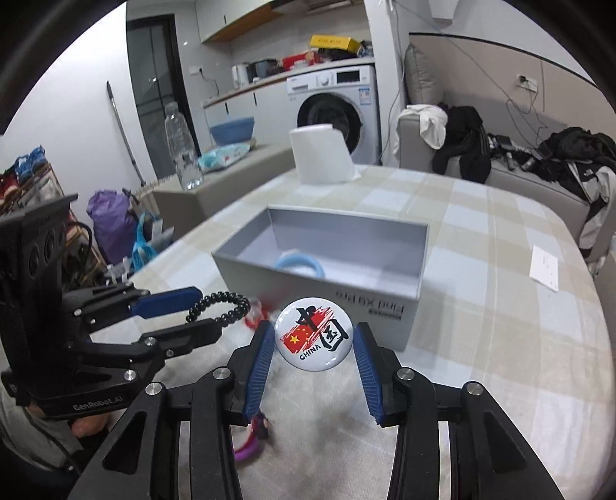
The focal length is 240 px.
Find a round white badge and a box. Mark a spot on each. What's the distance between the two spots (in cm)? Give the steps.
Round white badge: at (313, 329), depth: about 11.8 cm
Box: at (373, 259), depth: about 24.8 cm
Difference across the image: about 7.4 cm
Depth difference = 24.8 - 11.8 = 13.0 cm
Total distance = sqrt(difference across the image^2 + depth difference^2) = sqrt(7.4^2 + 13.0^2) = 15.0 cm
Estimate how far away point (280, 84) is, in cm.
129.8
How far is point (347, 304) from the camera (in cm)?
16.4
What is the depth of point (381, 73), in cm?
94.8
